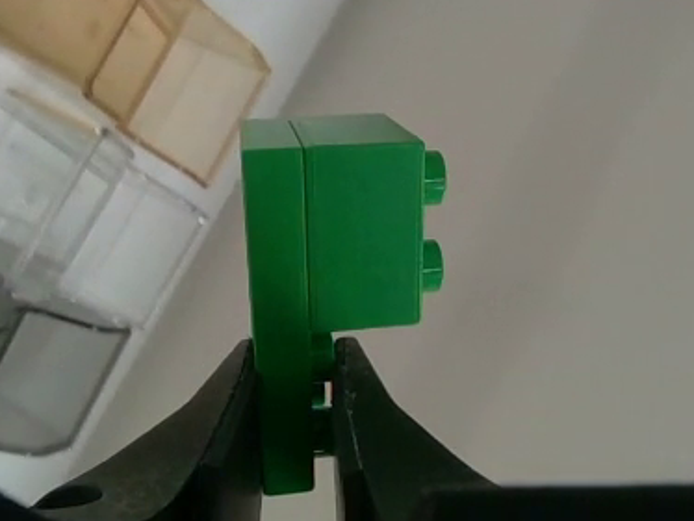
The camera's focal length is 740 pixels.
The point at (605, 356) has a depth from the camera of 62.5 cm.
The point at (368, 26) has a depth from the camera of 69.4 cm.
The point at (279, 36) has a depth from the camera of 59.1 cm.
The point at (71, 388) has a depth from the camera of 42.9 cm.
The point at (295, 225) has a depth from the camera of 11.8 cm.
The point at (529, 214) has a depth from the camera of 65.2 cm.
